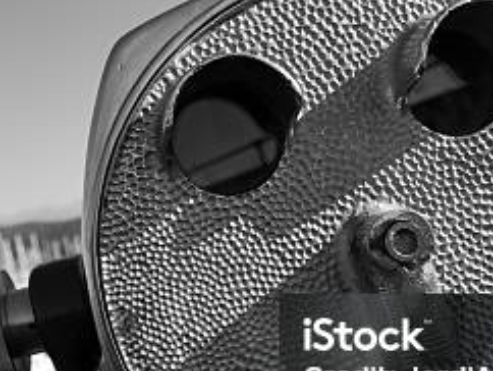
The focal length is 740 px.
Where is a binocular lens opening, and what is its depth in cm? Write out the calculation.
Pixel: (231, 123)
Opposite edges: (200, 186), (263, 62)
Apparent span = sqrt((263 - 200)^2 + (186 - 62)^2) = 139 px
Real span: about 6.6 cm
Depth = focal length * real span / apparent span = 740 * 6.6 / 139 = 35.1 cm
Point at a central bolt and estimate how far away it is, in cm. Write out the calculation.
Pixel: (388, 241)
Opposite edges: (341, 243), (434, 239)
Apparent span = sqrt((434 - 341)^2 + (243 - 239)^2) = 93 px
Real span: about 3.9 cm
Depth = focal length * real span / apparent span = 740 * 3.9 / 93 = 31.0 cm
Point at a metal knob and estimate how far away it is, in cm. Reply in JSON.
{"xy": [7, 327], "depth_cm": 41.2}
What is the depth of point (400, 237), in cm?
30.4
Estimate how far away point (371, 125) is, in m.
0.33
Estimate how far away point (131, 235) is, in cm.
32.9
